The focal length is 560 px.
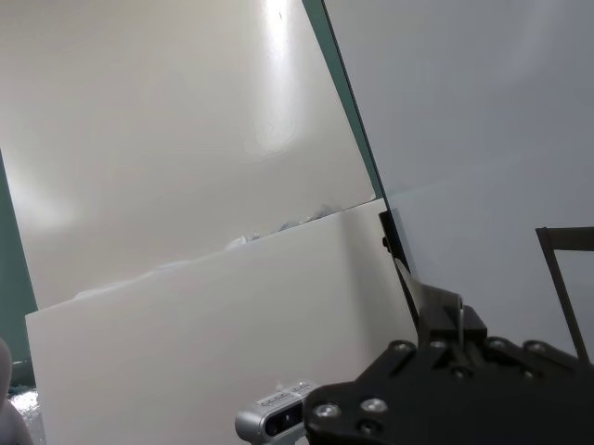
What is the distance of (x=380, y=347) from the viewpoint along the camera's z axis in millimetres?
1096

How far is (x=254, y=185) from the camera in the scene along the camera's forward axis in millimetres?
1259

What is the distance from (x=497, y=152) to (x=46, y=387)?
1.05 metres

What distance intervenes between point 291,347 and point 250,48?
0.67m

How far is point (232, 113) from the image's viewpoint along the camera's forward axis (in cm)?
127.4

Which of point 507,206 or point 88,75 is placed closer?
point 507,206

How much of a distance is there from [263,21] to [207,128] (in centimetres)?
27.3

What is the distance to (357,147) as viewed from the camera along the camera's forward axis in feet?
4.11

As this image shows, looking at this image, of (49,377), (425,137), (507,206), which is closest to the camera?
(507,206)

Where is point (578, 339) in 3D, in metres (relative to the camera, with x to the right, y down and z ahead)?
(0.200, 0.080, 0.415)

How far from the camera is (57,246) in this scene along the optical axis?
4.213 feet

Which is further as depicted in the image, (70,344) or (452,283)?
(70,344)

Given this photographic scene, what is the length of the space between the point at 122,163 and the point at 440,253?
84.2 cm

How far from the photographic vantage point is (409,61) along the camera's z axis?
59.7 centimetres

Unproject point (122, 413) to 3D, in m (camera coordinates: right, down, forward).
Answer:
(-0.367, 0.371, 1.142)

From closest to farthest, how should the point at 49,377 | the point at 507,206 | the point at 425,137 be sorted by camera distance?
the point at 507,206 < the point at 425,137 < the point at 49,377

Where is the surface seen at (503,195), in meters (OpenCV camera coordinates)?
(0.163, -0.029, 0.465)

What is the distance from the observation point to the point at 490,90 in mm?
429

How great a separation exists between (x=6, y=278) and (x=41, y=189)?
213mm

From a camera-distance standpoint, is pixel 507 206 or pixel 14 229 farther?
pixel 14 229

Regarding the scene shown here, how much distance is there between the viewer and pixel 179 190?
4.177ft

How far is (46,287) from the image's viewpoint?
4.196 feet

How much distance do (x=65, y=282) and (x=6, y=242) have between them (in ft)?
0.52
